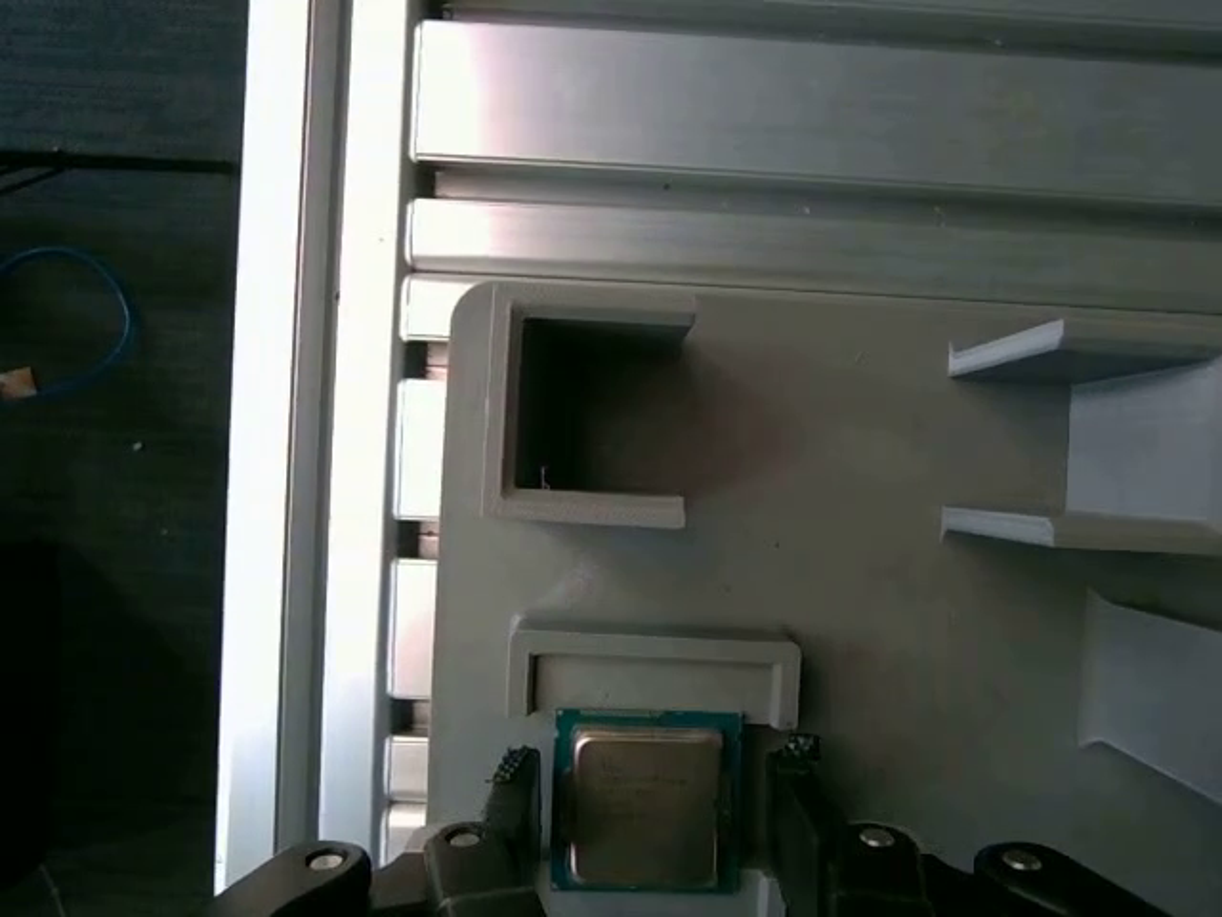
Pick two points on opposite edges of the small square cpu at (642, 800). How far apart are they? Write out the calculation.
Real span ≈ 3.7 cm
Opposite edges: (555, 799), (738, 802)
Apparent span = sqrt((738 - 555)^2 + (802 - 799)^2) = 183 px
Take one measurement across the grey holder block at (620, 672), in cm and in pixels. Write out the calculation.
Real span ≈ 5.8 cm
Opposite edges: (508, 665), (799, 684)
Apparent span = sqrt((799 - 508)^2 + (684 - 665)^2) = 292 px
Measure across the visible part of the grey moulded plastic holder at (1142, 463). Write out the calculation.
Real span ≈ 3.8 cm
Opposite edges: (1081, 549), (1090, 320)
Apparent span = sqrt((1090 - 1081)^2 + (549 - 320)^2) = 229 px
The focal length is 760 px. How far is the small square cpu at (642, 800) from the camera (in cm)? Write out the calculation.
Distance from the camera = focal length * real span / apparent span = 760 * 3.7 / 183 = 15.4 cm
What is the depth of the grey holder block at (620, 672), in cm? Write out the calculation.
Distance from the camera = focal length * real span / apparent span = 760 * 5.8 / 292 = 15.1 cm
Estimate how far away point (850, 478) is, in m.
0.163
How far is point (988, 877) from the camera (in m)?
0.104
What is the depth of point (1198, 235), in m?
0.172
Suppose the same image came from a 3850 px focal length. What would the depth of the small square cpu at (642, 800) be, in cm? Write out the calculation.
Distance from the camera = focal length * real span / apparent span = 3850 * 3.7 / 183 = 77.8 cm
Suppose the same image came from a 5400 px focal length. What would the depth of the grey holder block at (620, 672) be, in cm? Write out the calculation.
Distance from the camera = focal length * real span / apparent span = 5400 * 5.8 / 292 = 107.3 cm
